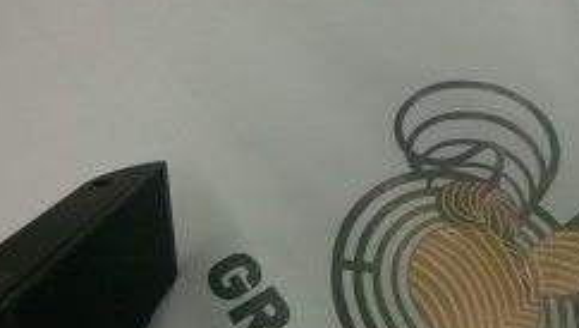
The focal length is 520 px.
> Report the depth value at point (197, 1). (in cm) Reply in plain English.
As far as I can tell, point (197, 1) is 12.7 cm from the camera.
> what depth is point (51, 226) at
(in cm) Reply in plain English.
Measured from the camera, point (51, 226) is 6.7 cm away.
> What's the depth to point (374, 61)? (in cm) Reply in plain English.
Point (374, 61) is at a depth of 11.3 cm.
> Tell me how far into the scene point (517, 209) sits, measured from the camera. (in cm) Reply in plain English.
Point (517, 209) lies at roughly 9.4 cm from the camera.
> Depth estimate for point (352, 32), please. (in cm) Reply in plain English.
Point (352, 32) sits 11.7 cm from the camera.
